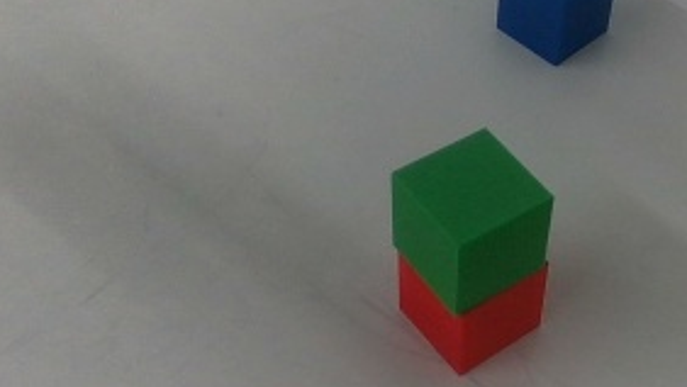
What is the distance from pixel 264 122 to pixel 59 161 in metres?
0.109

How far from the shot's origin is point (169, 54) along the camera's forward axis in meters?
0.668

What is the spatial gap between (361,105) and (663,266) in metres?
0.196

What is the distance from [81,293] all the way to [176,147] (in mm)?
105

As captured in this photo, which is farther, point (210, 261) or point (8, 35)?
point (8, 35)

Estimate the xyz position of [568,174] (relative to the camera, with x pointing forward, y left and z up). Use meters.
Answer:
(0.600, -0.124, 0.011)

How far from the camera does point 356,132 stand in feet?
2.046

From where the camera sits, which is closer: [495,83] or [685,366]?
[685,366]

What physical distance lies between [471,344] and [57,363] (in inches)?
7.47

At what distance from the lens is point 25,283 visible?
0.558 m

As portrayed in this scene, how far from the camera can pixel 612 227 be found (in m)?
0.573

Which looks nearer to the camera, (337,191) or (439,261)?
(439,261)

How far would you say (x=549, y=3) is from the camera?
634mm

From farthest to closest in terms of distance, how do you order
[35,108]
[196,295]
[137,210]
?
1. [35,108]
2. [137,210]
3. [196,295]

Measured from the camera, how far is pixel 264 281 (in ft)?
1.817

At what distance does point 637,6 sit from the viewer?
700 millimetres

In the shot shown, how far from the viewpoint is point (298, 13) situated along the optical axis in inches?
27.33

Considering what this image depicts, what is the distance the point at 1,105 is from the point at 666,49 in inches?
15.43

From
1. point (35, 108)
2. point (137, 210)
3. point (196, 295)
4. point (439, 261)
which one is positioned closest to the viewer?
point (439, 261)

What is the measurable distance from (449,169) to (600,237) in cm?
14.1

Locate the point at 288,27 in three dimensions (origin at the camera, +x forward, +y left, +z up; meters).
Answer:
(0.685, 0.033, 0.102)

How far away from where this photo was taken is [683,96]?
25.27 inches

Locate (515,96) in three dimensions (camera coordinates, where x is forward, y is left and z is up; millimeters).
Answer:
(643, -101, 58)
